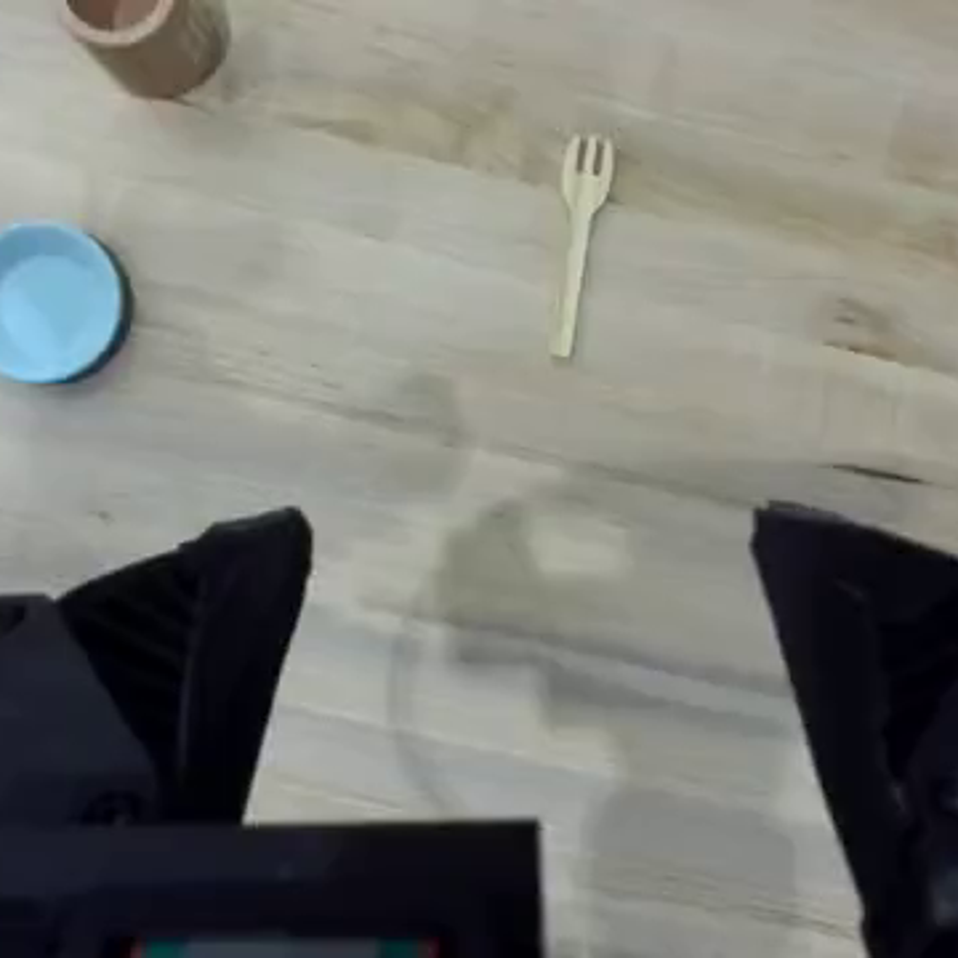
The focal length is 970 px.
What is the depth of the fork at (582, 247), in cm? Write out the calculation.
Actual size ≈ 9.7 cm
Endpoints: (579, 327), (588, 135)
Size in the image = √((588 - 579)² + (327 - 135)²) = 192 px
Distance from the camera = focal length × actual size / size in the image = 970 × 9.7 / 192 = 49.0 cm
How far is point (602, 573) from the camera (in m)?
0.489
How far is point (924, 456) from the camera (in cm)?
49.5
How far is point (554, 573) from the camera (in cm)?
48.8
